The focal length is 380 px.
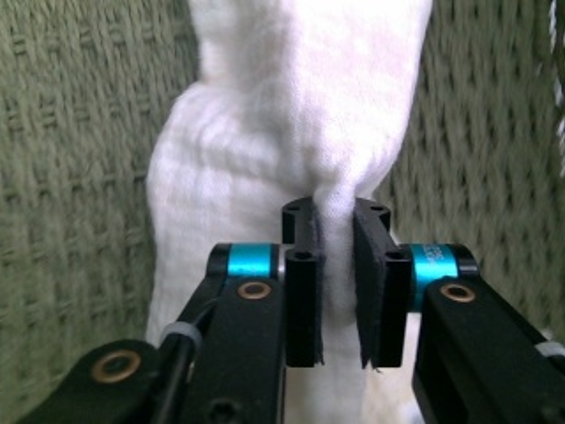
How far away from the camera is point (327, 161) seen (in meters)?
0.10

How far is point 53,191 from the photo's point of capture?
0.424 feet

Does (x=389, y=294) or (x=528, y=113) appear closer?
(x=389, y=294)

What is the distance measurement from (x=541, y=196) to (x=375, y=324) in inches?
4.44

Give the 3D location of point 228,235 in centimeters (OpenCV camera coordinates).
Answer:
(-1.5, 0.7, 10.7)

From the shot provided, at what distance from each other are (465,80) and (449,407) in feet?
0.41

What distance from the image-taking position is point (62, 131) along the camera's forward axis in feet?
0.42

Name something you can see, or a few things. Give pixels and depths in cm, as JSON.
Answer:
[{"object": "white cloth", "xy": [292, 124], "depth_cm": 9.9}]

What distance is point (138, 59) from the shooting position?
0.13 m

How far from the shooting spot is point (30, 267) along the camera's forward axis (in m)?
0.13

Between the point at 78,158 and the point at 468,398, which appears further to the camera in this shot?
the point at 78,158

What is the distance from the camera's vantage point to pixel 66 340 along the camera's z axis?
0.13 m

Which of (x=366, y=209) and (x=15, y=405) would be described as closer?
(x=366, y=209)

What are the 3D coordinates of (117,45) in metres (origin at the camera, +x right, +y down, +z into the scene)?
(-0.056, -0.057, 0.132)

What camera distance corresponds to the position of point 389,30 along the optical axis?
0.372ft

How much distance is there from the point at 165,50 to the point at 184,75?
1.1 cm

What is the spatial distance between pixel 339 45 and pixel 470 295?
7.3 cm

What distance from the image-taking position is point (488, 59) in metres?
0.15
